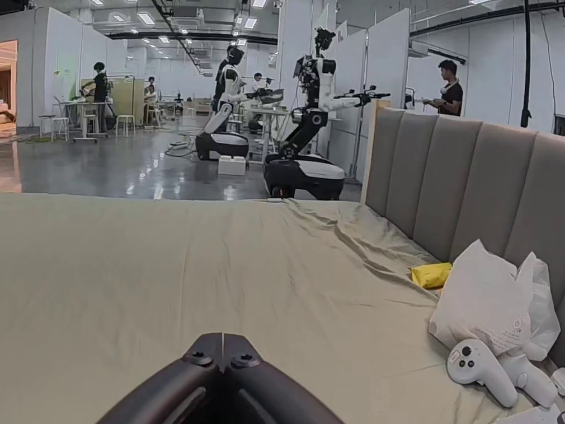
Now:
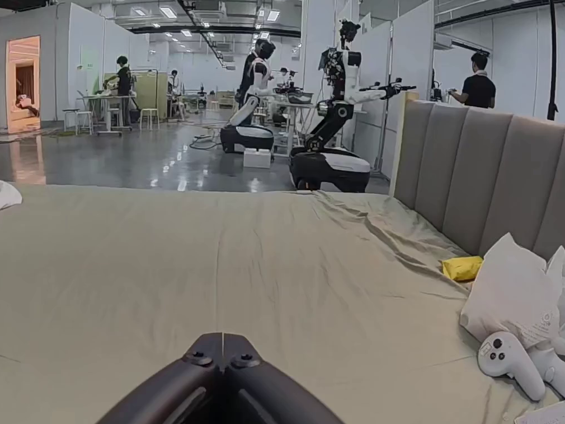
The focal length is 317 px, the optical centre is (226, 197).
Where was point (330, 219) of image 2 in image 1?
[299, 227]
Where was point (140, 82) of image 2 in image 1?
[117, 88]
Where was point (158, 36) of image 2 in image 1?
[135, 42]
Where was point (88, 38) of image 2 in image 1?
[66, 43]
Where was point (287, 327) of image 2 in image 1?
[252, 337]
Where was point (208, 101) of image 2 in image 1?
[185, 107]
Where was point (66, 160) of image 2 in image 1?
[42, 167]
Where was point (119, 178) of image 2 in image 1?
[95, 186]
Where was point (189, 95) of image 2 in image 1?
[166, 102]
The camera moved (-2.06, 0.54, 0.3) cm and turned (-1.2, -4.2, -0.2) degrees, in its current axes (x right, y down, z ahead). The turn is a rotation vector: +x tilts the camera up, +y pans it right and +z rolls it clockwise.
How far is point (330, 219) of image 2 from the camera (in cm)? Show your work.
In image 1: (299, 227)
Lens distortion: small
Without the rotation = (299, 227) rotated by (1.2, 4.2, 0.2) degrees = (324, 221)
Disparity in x = 324 − 330 = -6 px, too small to triangulate
Depth by eye ≈ 84.5 cm
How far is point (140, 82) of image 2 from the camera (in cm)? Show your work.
In image 1: (117, 88)
Lens distortion: too large to triangulate
Depth by eye ≈ 625.1 cm
